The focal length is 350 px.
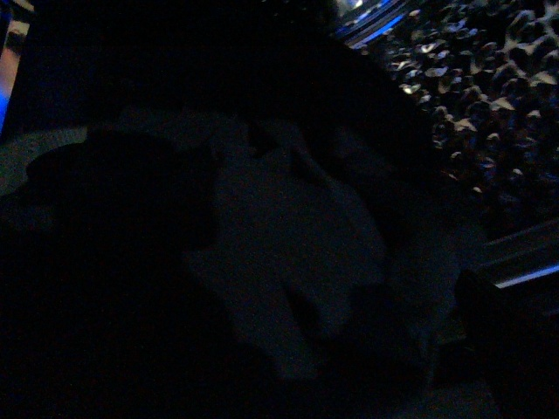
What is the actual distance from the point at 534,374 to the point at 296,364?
0.055 m

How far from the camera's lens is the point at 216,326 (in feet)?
0.319

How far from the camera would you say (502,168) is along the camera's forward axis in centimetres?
26.6

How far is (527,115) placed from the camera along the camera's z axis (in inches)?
10.36

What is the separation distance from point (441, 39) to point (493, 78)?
2.76 inches

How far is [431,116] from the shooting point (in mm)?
315

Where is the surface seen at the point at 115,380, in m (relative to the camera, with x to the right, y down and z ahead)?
(-0.036, 0.036, 0.076)

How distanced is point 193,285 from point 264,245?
0.025 m

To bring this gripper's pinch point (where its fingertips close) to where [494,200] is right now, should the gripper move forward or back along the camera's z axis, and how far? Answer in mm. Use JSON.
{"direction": "forward", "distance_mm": 162}

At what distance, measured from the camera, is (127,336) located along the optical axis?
7.8 cm

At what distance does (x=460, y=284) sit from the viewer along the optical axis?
0.097 m

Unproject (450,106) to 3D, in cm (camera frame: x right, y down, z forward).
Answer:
(15.1, -9.5, 30.5)

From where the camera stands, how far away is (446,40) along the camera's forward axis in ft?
1.059

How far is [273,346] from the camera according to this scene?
0.318 ft

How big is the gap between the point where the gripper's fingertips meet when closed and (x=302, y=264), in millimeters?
10

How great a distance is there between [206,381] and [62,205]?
0.078 m

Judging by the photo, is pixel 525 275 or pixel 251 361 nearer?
pixel 251 361

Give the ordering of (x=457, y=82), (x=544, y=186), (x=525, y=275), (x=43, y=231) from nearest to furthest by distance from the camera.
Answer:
(x=43, y=231)
(x=525, y=275)
(x=544, y=186)
(x=457, y=82)

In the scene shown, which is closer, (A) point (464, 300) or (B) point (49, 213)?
(A) point (464, 300)

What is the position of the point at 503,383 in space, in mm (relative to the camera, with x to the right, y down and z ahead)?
(52, 39, 80)

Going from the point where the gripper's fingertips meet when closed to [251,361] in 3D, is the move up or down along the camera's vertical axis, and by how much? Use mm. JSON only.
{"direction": "down", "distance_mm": 22}

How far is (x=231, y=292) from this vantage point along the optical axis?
102mm

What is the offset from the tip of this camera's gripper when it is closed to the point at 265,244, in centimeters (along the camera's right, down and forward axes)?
(-1.5, -0.9, 1.1)

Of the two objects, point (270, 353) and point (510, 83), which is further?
point (510, 83)

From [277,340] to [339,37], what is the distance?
0.376 metres

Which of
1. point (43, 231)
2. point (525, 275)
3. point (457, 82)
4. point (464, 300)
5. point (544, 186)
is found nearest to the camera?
point (464, 300)
